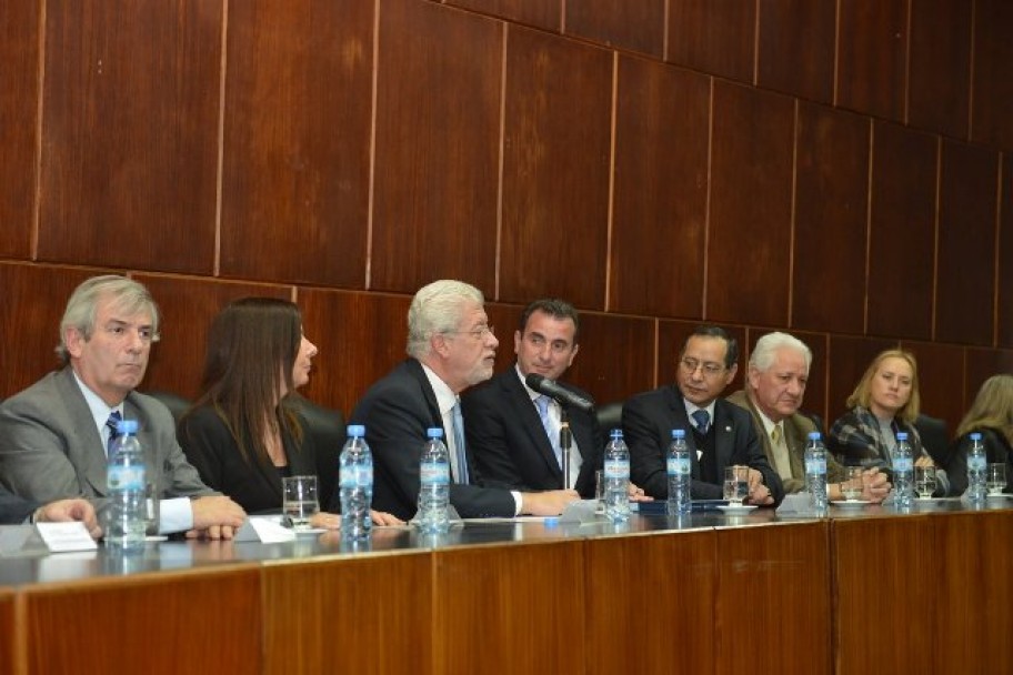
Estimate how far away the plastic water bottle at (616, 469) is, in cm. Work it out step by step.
Endpoints: (615, 428), (618, 523)
Real size: about 24.3 cm
Apparent size = sqrt((618 - 615)^2 + (523 - 428)^2) = 95 px
Focal length: about 1450 px
Distance from the camera = focal length * real size / apparent size = 1450 * 24.3 / 95 = 370.9 cm
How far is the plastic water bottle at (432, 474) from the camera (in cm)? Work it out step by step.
Endpoints: (432, 427), (432, 533)
Real size: about 24.4 cm
Apparent size = 533 - 427 = 106 px
Distance from the camera = focal length * real size / apparent size = 1450 * 24.4 / 106 = 333.8 cm
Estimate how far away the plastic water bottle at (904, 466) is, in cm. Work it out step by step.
Endpoints: (902, 431), (904, 511)
Real size: about 25.8 cm
Apparent size = sqrt((904 - 902)^2 + (511 - 431)^2) = 80 px
Distance from the camera = focal length * real size / apparent size = 1450 * 25.8 / 80 = 467.6 cm
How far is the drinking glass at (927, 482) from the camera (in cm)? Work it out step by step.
Endpoints: (926, 466), (926, 499)
Real size: about 12.1 cm
Apparent size = 499 - 466 = 33 px
Distance from the camera = focal length * real size / apparent size = 1450 * 12.1 / 33 = 531.7 cm
